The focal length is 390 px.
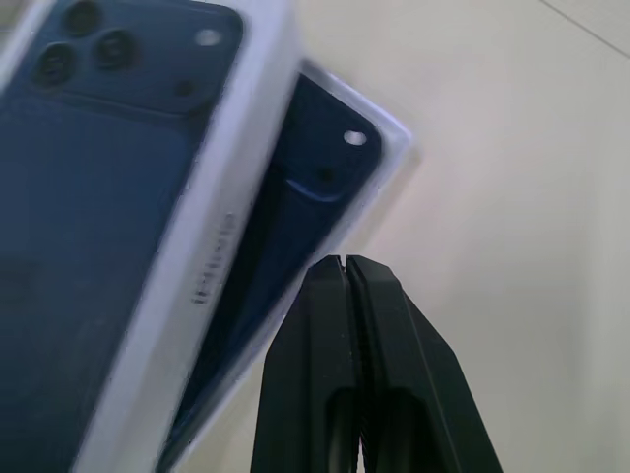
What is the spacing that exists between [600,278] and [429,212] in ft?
0.241

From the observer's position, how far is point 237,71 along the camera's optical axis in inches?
3.56

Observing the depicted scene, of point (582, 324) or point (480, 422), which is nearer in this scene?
point (480, 422)

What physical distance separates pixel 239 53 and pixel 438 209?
0.323 ft

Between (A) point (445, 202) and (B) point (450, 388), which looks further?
(A) point (445, 202)

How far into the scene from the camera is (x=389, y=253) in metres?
0.146

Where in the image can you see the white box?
(389,162)

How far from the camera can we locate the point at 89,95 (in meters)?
0.095

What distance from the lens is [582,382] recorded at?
5.58 inches

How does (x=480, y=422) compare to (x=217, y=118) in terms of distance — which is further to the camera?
(x=217, y=118)

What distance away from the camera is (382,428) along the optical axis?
2.38 inches

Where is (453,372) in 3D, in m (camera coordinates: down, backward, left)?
(0.022, -0.062, -0.023)

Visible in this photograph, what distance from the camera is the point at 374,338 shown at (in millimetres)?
65

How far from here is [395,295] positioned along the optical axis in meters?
0.073

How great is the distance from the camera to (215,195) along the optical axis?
90mm

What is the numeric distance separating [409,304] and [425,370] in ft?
0.047

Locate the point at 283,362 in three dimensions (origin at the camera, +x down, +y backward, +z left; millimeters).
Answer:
(20, -62, 4)
